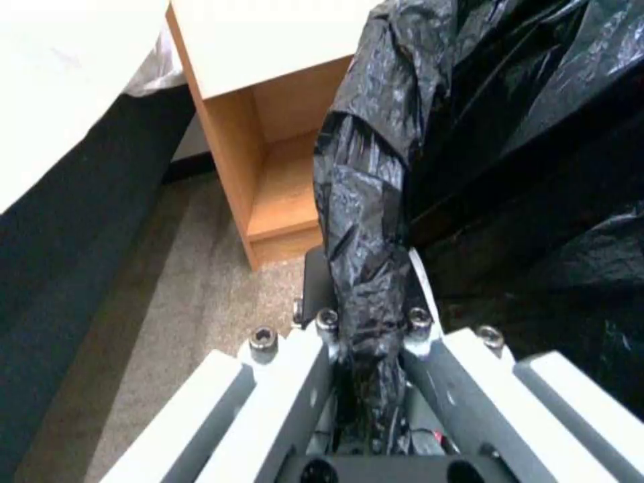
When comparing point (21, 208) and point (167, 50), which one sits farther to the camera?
point (167, 50)

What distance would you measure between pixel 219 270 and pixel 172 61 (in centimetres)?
31.6

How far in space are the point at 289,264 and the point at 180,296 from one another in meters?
0.23

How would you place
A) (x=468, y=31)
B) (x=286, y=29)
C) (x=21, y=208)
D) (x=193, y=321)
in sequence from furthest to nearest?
(x=193, y=321)
(x=286, y=29)
(x=21, y=208)
(x=468, y=31)

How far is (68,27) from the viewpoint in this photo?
25.7 centimetres

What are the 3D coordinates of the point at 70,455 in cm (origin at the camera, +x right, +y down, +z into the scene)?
(-39.5, 25.3, 51.2)

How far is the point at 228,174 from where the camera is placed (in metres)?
0.58

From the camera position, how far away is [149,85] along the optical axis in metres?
0.52

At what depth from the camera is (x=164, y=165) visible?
0.59 m

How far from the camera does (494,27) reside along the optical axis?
12.9 cm

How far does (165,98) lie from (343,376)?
0.63 metres

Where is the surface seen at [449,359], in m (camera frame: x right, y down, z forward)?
(0.032, 0.022, 0.081)

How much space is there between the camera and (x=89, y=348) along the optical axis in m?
0.64

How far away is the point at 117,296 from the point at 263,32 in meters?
0.55

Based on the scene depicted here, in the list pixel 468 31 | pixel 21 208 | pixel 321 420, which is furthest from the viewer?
pixel 21 208

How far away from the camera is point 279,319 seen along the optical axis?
58.3 centimetres

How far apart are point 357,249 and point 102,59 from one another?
0.36 meters

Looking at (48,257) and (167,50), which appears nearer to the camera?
(48,257)

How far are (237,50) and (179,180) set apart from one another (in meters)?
0.60

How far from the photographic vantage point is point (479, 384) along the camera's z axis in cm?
7.1

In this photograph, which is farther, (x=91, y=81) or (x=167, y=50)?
(x=167, y=50)

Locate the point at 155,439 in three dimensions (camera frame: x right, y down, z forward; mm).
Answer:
(-33, 30, 65)

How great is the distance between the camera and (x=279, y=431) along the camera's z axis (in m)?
0.07
